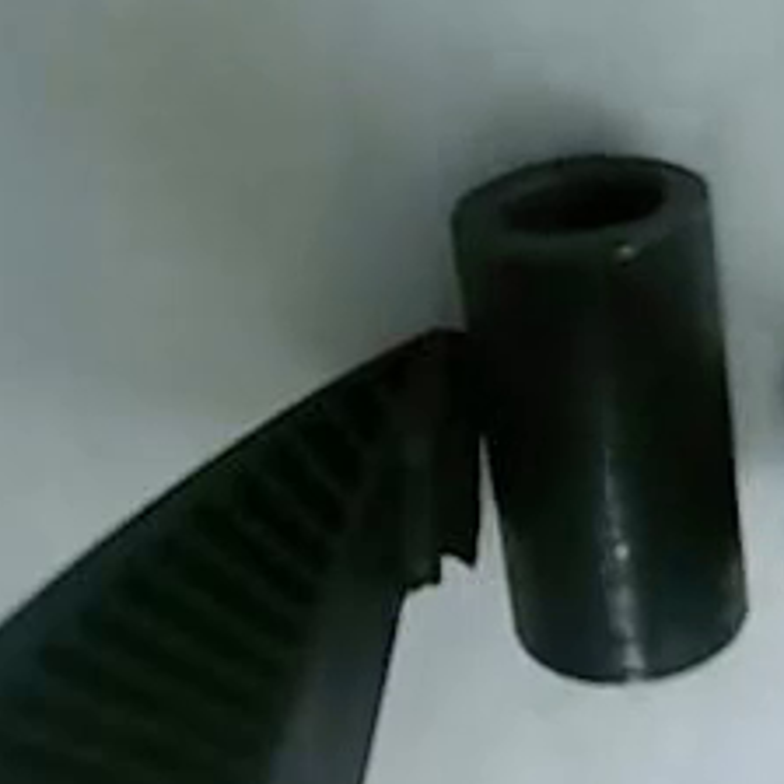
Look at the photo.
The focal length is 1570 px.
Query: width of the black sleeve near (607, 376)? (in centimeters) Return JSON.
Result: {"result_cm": 2.0}
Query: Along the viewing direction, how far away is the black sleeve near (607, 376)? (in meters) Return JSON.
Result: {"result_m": 0.122}
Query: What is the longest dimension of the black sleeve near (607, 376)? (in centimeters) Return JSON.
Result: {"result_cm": 4.4}
